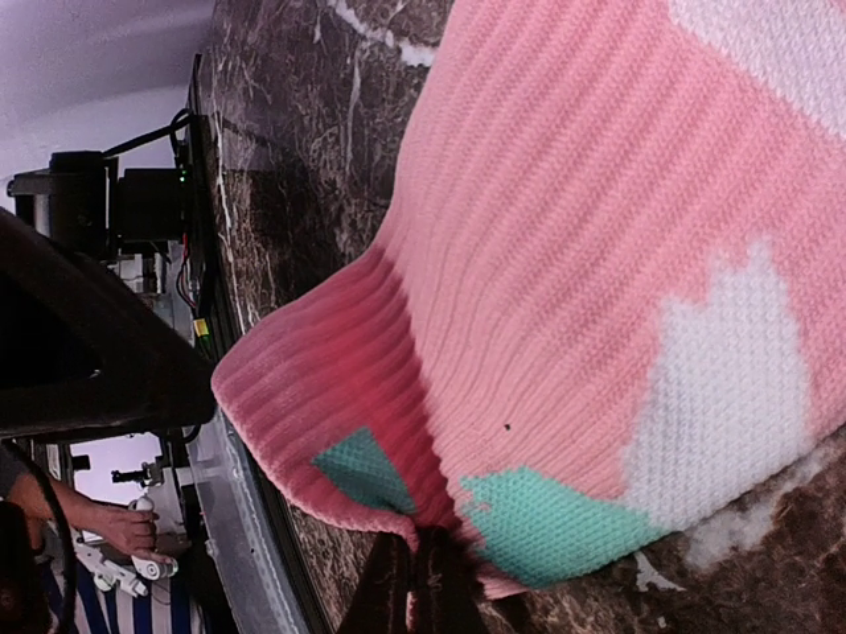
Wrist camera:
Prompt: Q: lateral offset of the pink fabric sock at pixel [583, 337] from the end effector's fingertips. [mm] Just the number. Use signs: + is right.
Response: 23

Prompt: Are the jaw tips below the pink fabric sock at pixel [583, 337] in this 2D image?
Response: yes

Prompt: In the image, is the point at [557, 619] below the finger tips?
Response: yes

